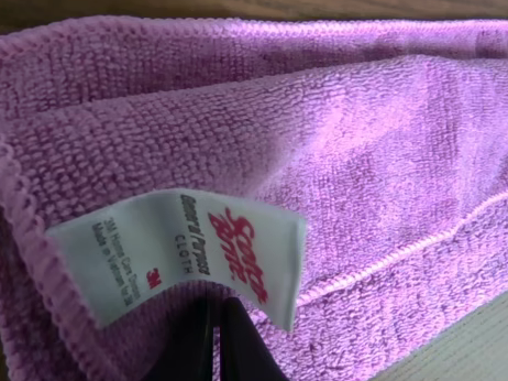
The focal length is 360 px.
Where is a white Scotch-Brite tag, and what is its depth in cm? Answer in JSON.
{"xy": [175, 236], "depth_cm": 8.2}
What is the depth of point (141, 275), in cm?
8.1
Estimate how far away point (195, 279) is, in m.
0.089
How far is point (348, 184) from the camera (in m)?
0.118
